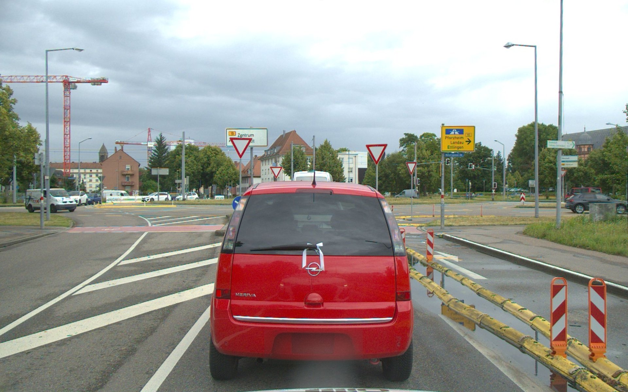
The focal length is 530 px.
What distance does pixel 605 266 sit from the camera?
10677mm

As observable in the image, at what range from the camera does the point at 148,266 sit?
11.4 m

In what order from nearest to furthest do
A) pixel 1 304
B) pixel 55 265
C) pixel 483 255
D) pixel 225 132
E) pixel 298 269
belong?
1. pixel 298 269
2. pixel 1 304
3. pixel 55 265
4. pixel 483 255
5. pixel 225 132

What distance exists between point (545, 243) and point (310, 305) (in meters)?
13.1

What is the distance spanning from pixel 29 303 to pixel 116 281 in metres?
1.75

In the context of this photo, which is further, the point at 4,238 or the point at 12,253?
the point at 4,238

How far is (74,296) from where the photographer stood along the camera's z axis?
318 inches

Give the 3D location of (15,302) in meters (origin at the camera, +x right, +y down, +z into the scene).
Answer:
(-4.48, 1.54, 7.80)

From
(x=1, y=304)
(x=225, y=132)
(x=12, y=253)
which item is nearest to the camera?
(x=1, y=304)

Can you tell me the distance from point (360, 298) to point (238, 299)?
0.91 m

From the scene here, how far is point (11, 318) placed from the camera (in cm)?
663

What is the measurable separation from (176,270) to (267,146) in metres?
13.1

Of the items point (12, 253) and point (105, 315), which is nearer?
point (105, 315)

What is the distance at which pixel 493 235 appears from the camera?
18399 mm

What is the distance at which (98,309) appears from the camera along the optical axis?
7.09 metres

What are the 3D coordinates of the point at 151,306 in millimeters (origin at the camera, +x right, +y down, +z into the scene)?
(-2273, 1473, 7153)

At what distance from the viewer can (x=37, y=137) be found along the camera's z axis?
3283 cm

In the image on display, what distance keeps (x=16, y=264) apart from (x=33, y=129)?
23680 millimetres

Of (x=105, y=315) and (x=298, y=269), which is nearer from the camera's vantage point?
(x=298, y=269)

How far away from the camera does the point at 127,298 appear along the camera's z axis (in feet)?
26.0

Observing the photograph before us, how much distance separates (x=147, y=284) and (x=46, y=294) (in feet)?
5.03

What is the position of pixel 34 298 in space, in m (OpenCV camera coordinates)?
(-4.30, 1.53, 7.98)

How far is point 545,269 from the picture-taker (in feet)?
37.0
